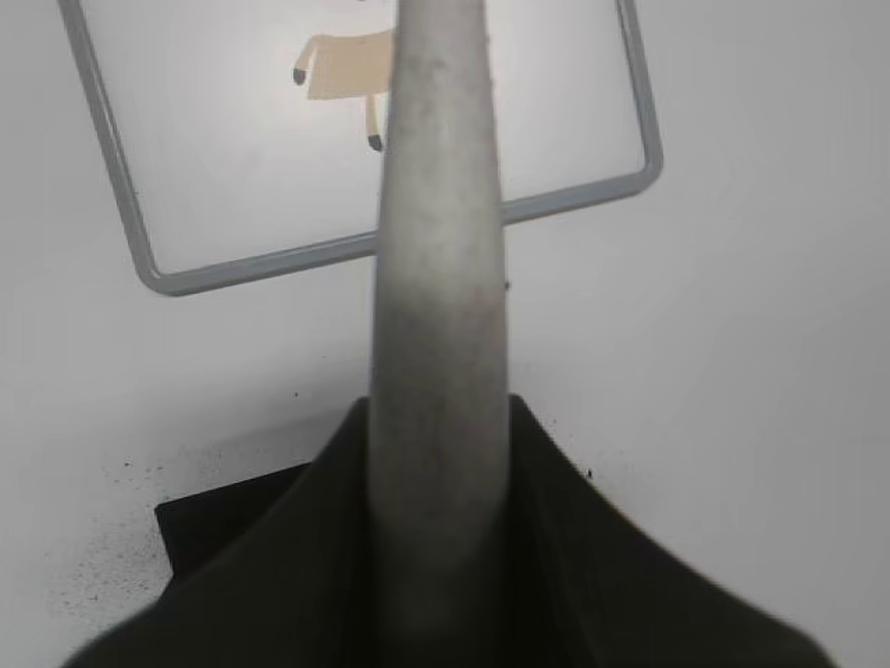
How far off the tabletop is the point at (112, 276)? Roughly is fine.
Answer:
0 centimetres
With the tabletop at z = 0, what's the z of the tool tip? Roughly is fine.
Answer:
18 centimetres
